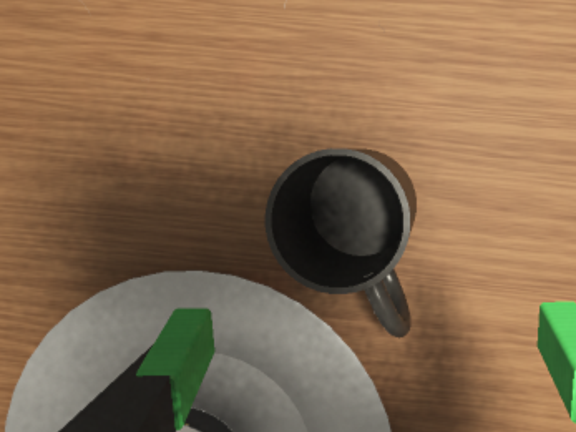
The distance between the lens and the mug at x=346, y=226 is 17 in.
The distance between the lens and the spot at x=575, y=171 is 16 in.
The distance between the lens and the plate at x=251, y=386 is 18 in.
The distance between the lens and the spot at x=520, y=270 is 16 in.
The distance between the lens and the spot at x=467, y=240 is 17 in.
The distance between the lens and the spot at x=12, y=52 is 18 in.
